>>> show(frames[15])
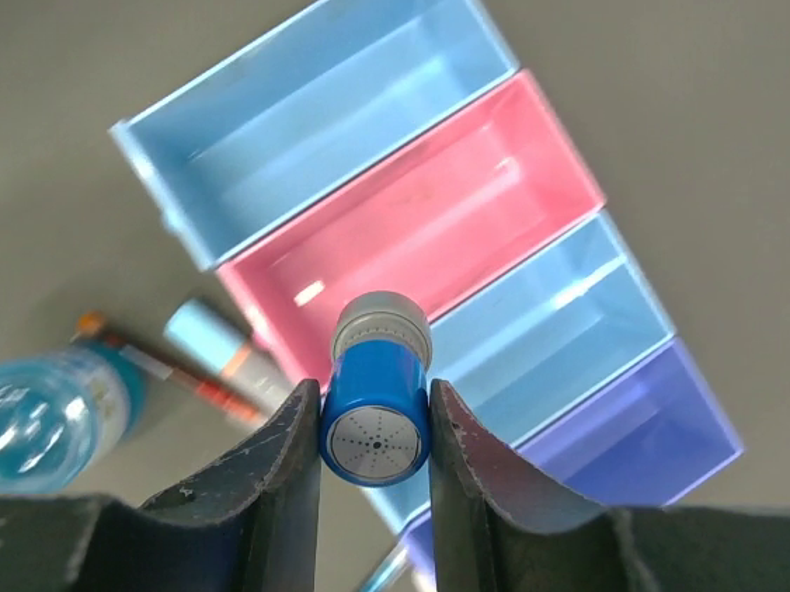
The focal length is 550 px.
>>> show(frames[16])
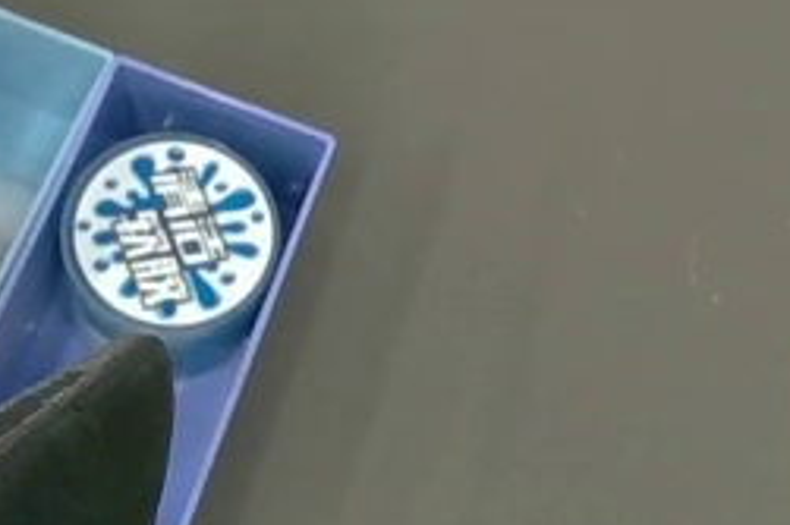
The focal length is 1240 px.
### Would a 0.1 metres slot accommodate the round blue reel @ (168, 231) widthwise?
Yes.

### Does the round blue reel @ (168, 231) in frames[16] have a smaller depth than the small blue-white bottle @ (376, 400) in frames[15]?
No.

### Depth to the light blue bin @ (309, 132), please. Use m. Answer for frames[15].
0.313

